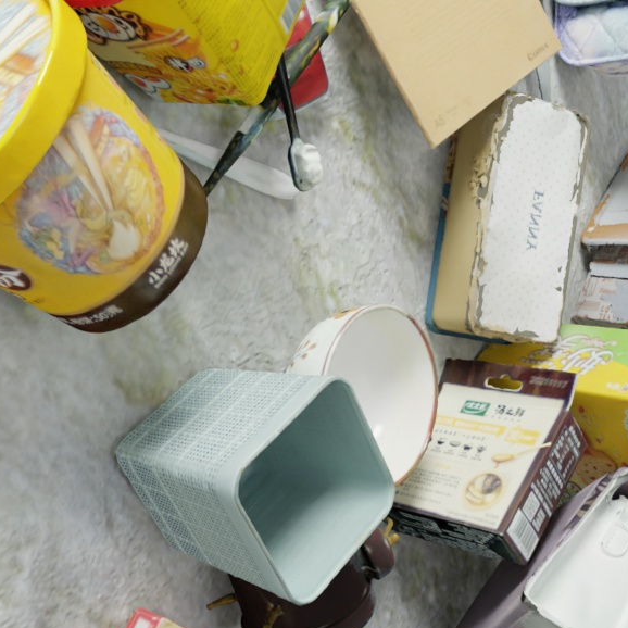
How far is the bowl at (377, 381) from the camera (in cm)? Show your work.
Endpoints: (315, 324), (428, 442)
Real size ~ 10.0 cm
Size in pixels = sqrt((428 - 315)**2 + (442 - 324)**2) = 163 px
Focal length ~ 1000 px
Distance from the camera = focal length * real size / size in pixels = 1000 * 10.0 / 163 = 61.3 cm
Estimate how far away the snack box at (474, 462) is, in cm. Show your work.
Endpoints: (531, 367), (461, 550)
Real size ~ 13.4 cm
Size in pixels = sqrt((531 - 461)**2 + (550 - 367)**2) = 196 px
Distance from the camera = focal length * real size / size in pixels = 1000 * 13.4 / 196 = 68.4 cm
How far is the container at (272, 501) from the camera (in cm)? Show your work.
Endpoints: (182, 385), (353, 556)
Real size ~ 12.9 cm
Size in pixels = sqrt((353 - 182)**2 + (556 - 385)**2) = 242 px
Distance from the camera = focal length * real size / size in pixels = 1000 * 12.9 / 242 = 53.3 cm
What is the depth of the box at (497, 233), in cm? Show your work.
Endpoints: (527, 94), (489, 339)
Real size ~ 17.6 cm
Size in pixels = sqrt((527 - 489)**2 + (339 - 94)**2) = 248 px
Distance from the camera = focal length * real size / size in pixels = 1000 * 17.6 / 248 = 71.0 cm
